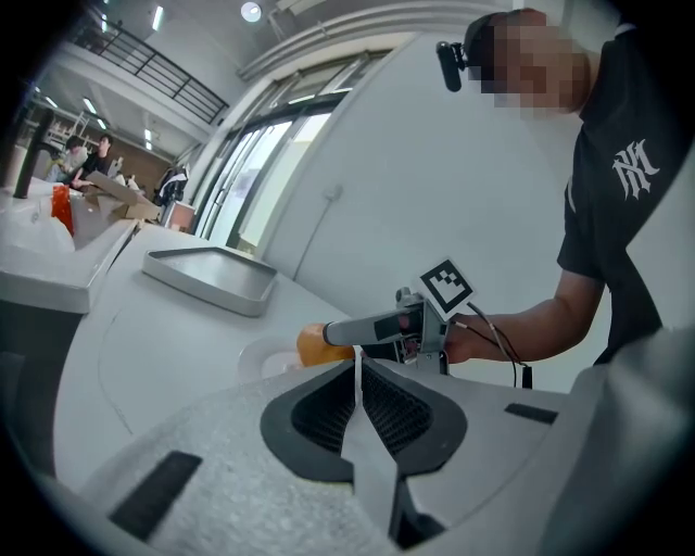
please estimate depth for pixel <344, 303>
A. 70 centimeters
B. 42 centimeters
A. 70 centimeters
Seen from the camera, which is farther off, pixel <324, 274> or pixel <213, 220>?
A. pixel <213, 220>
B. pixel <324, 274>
A. pixel <213, 220>
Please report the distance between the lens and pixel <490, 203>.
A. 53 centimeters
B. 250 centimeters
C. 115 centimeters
A. 53 centimeters
